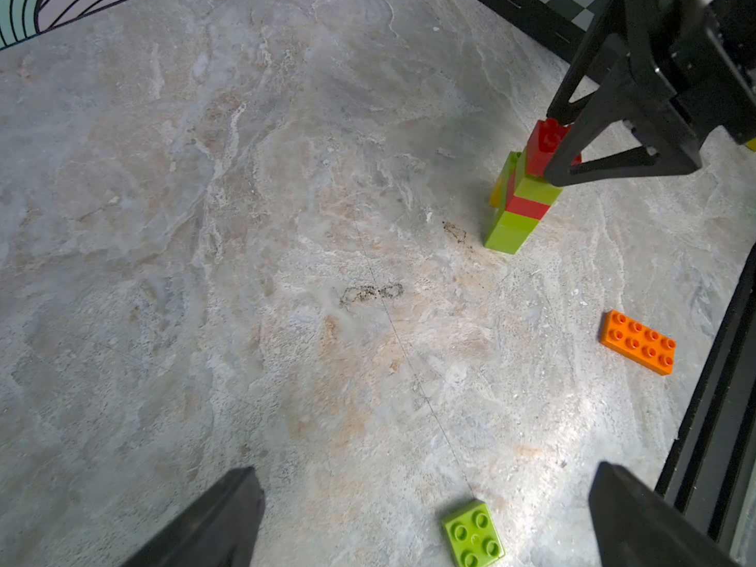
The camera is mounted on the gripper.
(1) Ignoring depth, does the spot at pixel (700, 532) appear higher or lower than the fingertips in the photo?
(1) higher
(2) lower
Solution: (2)
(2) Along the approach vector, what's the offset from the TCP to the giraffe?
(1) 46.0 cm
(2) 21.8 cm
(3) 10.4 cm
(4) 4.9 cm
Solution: (2)
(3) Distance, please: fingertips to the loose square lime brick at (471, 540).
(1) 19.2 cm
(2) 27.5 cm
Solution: (1)
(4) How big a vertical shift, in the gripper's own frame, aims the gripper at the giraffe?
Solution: up by 1.7 cm
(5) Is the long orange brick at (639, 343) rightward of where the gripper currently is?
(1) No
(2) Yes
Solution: (2)
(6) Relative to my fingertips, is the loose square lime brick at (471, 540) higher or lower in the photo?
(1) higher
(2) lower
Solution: (2)
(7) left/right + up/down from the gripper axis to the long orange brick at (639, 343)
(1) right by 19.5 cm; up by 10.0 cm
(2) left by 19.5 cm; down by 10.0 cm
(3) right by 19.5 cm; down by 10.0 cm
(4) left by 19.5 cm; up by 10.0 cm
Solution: (3)
